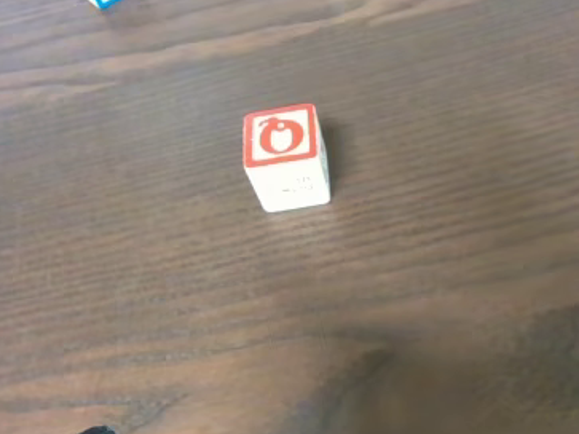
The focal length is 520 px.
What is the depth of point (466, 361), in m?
0.188
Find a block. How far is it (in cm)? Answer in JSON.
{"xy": [283, 141], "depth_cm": 20.6}
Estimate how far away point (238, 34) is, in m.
0.284
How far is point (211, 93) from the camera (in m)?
0.265
